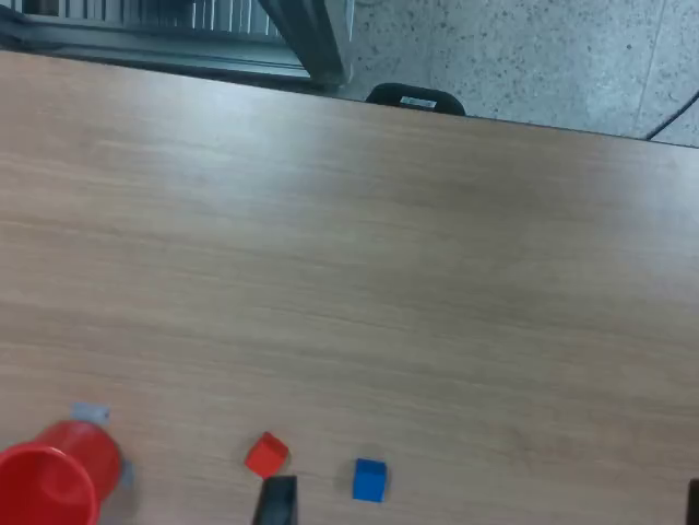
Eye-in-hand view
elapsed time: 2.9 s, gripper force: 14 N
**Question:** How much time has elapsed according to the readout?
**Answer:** 2.9 s

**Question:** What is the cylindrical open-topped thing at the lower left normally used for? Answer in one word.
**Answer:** Drinking

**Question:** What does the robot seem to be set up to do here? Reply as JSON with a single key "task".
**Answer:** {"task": "picking up or moving small objects on a table"}

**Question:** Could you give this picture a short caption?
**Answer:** Small colored blocks on a wooden table

**Question:** Distance from the red cup at (55, 476) to the surface at (417, 112), in centimetres? Digits only.
**Answer:** 44.9

